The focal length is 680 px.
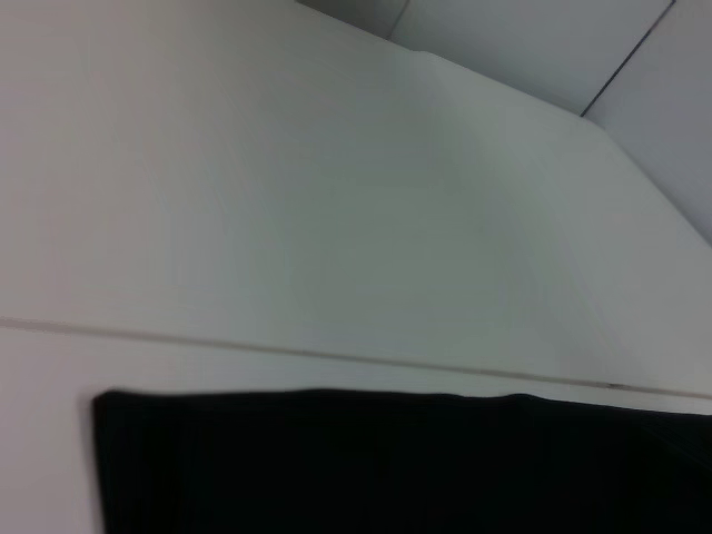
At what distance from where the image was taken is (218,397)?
1.065ft

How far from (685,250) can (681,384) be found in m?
0.33

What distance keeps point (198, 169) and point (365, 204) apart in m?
0.14

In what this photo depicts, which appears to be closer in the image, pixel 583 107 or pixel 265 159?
pixel 265 159

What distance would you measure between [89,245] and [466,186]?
0.40 m

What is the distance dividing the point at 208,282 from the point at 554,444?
24.3cm

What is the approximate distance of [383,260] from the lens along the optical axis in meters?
0.49

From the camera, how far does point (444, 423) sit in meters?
0.40

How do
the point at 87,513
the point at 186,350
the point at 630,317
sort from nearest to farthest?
the point at 87,513
the point at 186,350
the point at 630,317

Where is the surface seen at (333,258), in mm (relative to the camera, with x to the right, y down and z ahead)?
(-10, -8, 460)

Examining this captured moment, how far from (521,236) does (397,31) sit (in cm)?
38.0

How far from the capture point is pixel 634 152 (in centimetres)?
105.6

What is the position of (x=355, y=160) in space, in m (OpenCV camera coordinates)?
(0.006, -0.094, 0.579)

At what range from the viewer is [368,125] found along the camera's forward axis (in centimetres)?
64.6

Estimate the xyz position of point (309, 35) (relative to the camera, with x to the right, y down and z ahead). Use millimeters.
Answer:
(-42, -256, 740)

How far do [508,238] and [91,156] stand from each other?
0.37 m

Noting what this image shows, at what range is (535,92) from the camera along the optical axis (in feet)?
3.42

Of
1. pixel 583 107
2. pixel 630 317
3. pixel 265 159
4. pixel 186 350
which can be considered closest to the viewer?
pixel 186 350

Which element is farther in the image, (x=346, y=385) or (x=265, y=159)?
(x=265, y=159)

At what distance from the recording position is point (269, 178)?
1.614 feet

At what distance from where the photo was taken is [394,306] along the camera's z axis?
0.46 metres

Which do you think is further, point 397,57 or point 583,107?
point 583,107

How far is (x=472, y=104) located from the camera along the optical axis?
0.85m
